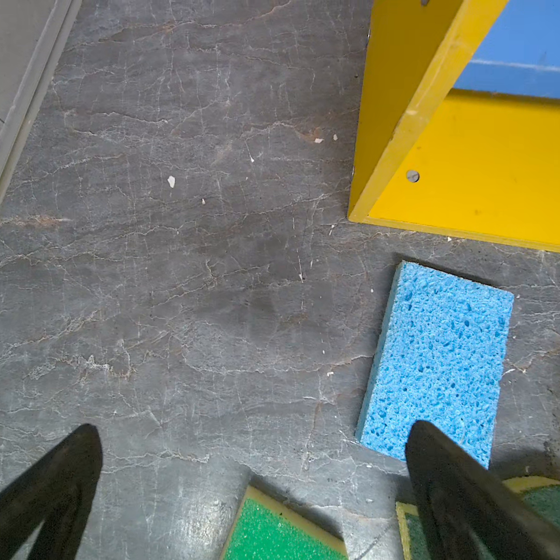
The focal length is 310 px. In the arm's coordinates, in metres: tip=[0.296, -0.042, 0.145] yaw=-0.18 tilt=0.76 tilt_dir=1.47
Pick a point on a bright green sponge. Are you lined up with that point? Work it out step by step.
Bright green sponge: at (272, 533)
Where the gripper would land, going straight down: (266, 400)
Error right in the picture ≈ 0.002 m
Error up in the picture ≈ -0.069 m
Picture right, in the arm's axes = (cos(yaw), sin(yaw)) = (cos(-0.18), sin(-0.18)) = (0.984, -0.179)
Picture up, in the arm's axes = (-sin(yaw), cos(yaw)) = (0.179, 0.984)
Move = error right × picture right + error up × picture up = 0.002 × (0.984, -0.179) + (-0.069) × (0.179, 0.984) = (-0.010, -0.068) m
Target = tip + move = (0.296, -0.042) + (-0.010, -0.068) = (0.286, -0.110) m
Distance to move = √((-0.010)² + (-0.068)²) = 0.069 m
Lined up (within 0.02 m)? 0.069 ≥ 0.02, so no
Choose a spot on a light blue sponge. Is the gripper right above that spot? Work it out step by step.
Light blue sponge: at (437, 368)
Where the gripper would land, going straight down: (266, 400)
Error right in the picture ≈ 0.114 m
Error up in the picture ≈ 0.020 m
Picture right, in the arm's axes = (cos(yaw), sin(yaw)) = (cos(-0.18), sin(-0.18)) = (0.984, -0.179)
Picture up, in the arm's axes = (-sin(yaw), cos(yaw)) = (0.179, 0.984)
Move = error right × picture right + error up × picture up = 0.114 × (0.984, -0.179) + 0.020 × (0.179, 0.984) = (0.116, -0.001) m
Target = tip + move = (0.296, -0.042) + (0.116, -0.001) = (0.412, -0.043) m
Distance to move = √(0.116² + (-0.001)²) = 0.116 m
Lined up (within 0.02 m)? 0.116 ≥ 0.02, so no
